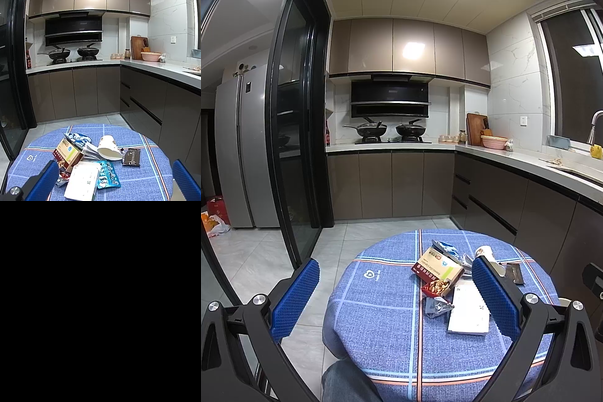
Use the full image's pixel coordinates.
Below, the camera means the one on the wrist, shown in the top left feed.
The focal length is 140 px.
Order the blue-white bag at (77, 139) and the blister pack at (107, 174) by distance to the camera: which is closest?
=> That's the blister pack.
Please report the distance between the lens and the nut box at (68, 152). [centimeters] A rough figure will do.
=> I'd estimate 40 centimeters.
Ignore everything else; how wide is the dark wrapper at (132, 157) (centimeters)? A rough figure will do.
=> 5 centimeters wide.
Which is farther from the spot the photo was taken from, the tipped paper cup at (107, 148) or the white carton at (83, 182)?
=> The tipped paper cup is more distant.
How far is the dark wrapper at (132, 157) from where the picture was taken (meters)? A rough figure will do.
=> Close to 0.45 meters.
